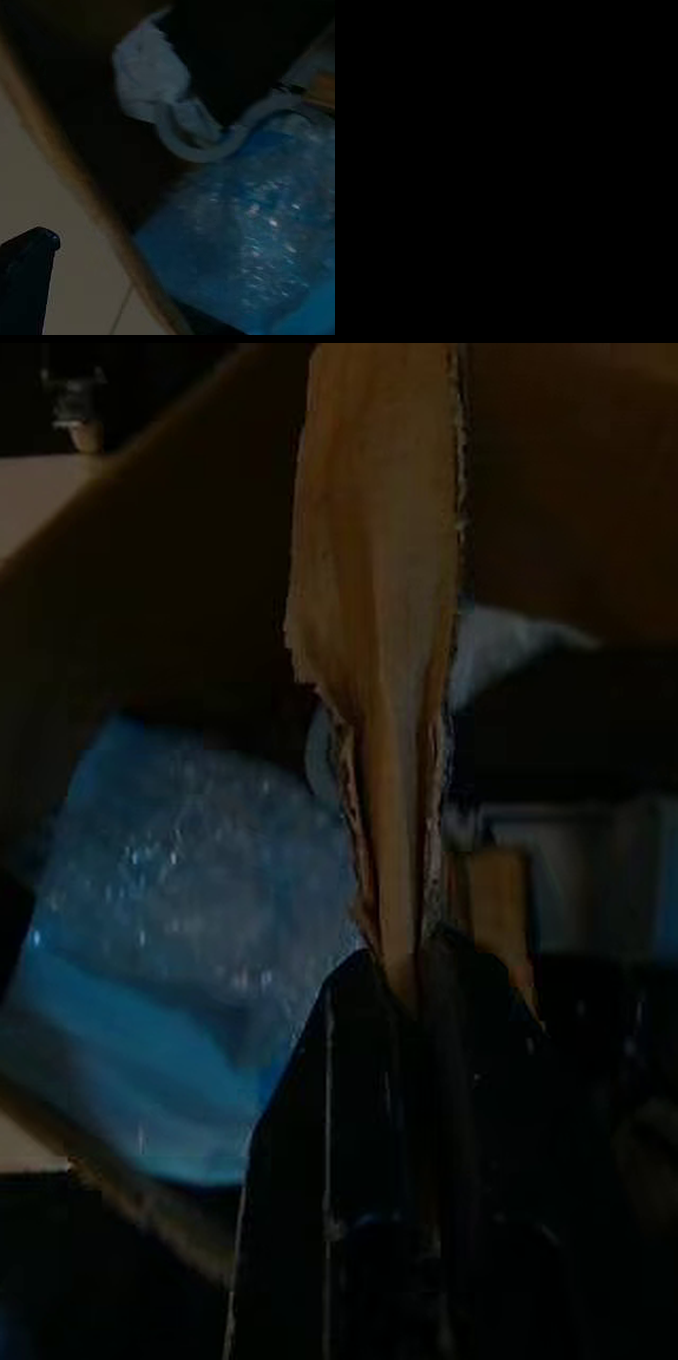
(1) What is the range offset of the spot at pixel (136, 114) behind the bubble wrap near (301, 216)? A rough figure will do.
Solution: About 103mm
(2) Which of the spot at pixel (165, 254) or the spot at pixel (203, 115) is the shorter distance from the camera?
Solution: The spot at pixel (165, 254)
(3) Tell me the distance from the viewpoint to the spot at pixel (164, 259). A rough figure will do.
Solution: About 280mm
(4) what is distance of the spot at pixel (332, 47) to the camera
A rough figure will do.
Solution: About 305mm
